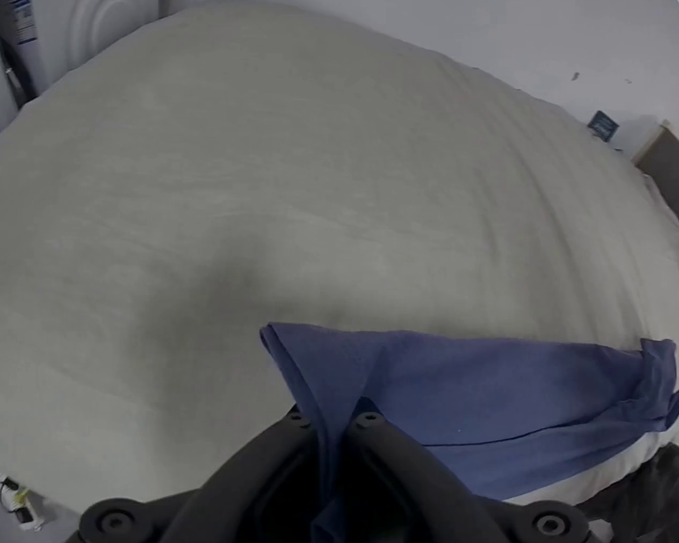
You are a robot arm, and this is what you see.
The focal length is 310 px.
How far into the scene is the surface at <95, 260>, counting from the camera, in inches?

8.2in.

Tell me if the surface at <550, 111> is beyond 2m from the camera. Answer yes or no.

No.

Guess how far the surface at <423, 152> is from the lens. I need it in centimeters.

39.7cm.

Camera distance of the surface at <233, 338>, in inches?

8.5in.

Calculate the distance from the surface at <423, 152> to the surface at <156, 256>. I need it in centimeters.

35.6cm.

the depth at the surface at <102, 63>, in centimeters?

35.8cm.

